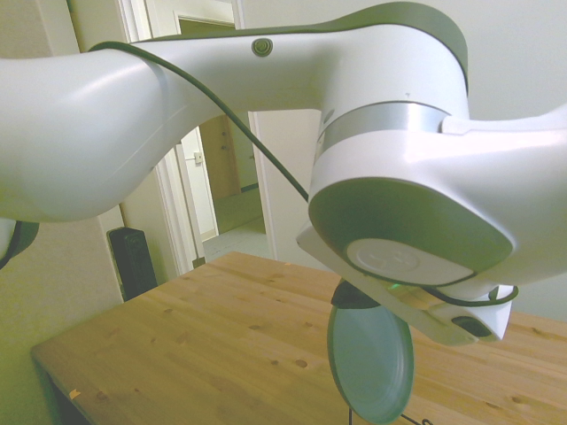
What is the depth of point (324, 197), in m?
0.18
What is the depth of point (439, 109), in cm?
18.0
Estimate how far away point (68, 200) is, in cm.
21.5
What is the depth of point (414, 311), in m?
0.34
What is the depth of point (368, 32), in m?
0.22
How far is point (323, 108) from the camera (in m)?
0.23
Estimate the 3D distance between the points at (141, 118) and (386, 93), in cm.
15.4
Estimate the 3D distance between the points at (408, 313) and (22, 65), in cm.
37.1
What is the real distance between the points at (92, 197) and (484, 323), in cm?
30.4
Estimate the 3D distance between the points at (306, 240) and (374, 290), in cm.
8.7
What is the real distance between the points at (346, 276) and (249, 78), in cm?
21.9
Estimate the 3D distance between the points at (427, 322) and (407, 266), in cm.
19.1
